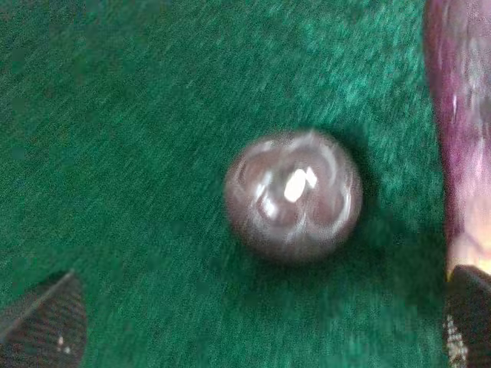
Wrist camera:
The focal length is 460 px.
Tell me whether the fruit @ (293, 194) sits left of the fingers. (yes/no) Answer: no
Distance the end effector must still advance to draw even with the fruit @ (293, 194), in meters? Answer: Projected onto the approach axis, the distance from the fingertips to the fruit @ (293, 194) comes to 0.064 meters.
